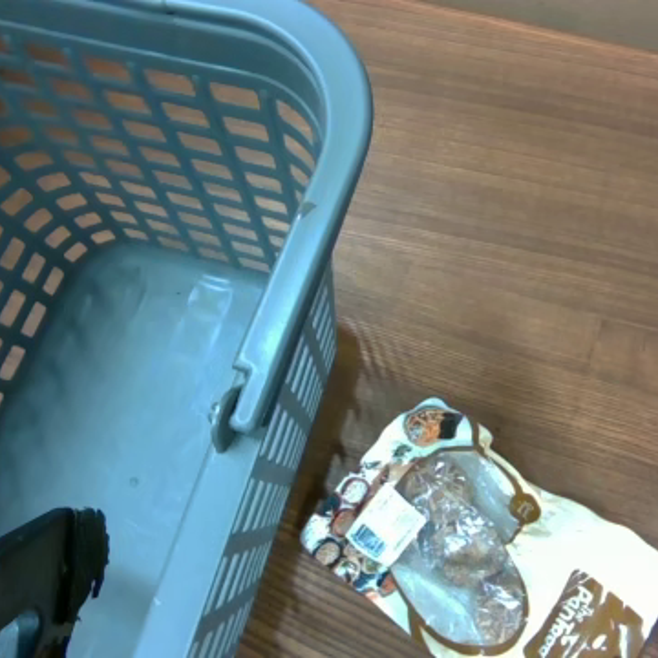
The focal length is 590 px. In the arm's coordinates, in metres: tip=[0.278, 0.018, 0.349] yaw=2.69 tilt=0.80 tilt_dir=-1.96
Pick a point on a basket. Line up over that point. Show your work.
Basket: at (83, 158)
Spot straight below the gripper: (411, 543)
Offset right in the picture ≈ -0.215 m
Offset up in the picture ≈ 0.236 m
Picture right, in the arm's axes = (cos(yaw), sin(yaw)) = (cos(2.69), sin(2.69)) = (-0.900, 0.436)
Picture up, in the arm's axes = (-sin(yaw), cos(yaw)) = (-0.436, -0.900)
Move = offset right × picture right + offset up × picture up = -0.215 × (-0.900, 0.436) + 0.236 × (-0.436, -0.900) = (0.091, -0.306) m
Target = tip + move = (0.278, 0.018) + (0.091, -0.306) = (0.369, -0.288) m
Length of the move = √(0.091² + (-0.306)²) = 0.319 m
Already lined up (within 0.02 m)? 0.319 ≥ 0.02, so no
